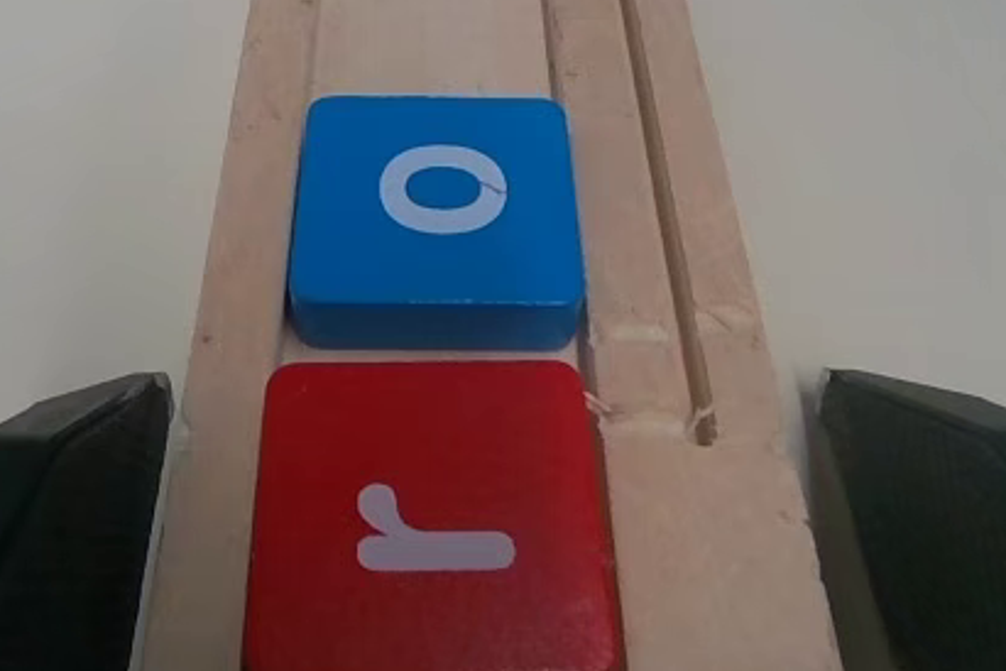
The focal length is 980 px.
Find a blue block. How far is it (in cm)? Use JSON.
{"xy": [436, 241], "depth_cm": 10.0}
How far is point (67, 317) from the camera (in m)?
0.113
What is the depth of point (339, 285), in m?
0.097
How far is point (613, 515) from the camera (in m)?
0.088
